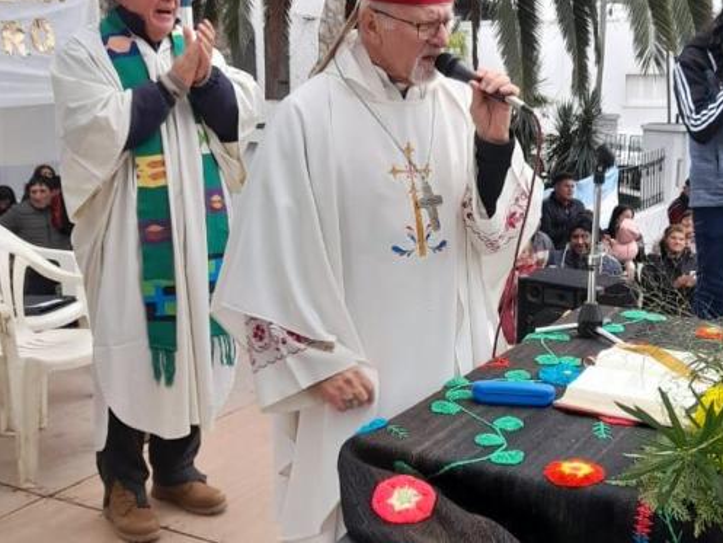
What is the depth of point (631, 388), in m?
1.78
